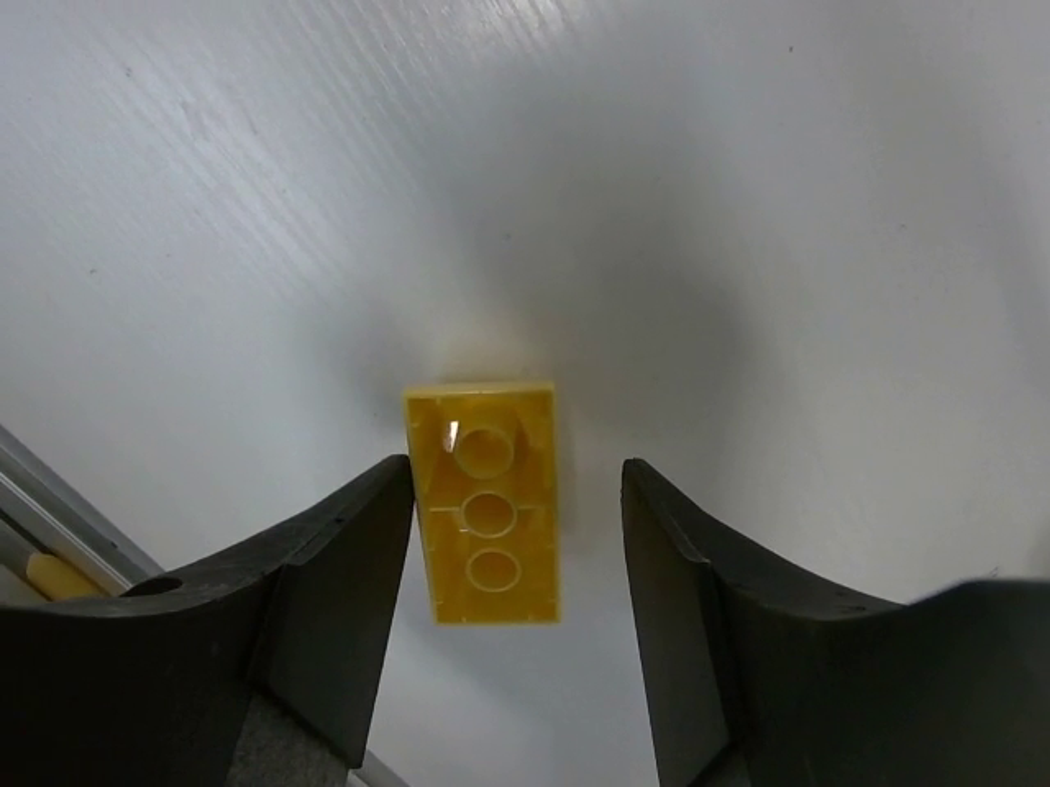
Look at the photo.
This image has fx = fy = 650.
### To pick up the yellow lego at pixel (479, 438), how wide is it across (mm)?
30 mm

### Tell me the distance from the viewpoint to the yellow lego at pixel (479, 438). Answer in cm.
13.7 cm

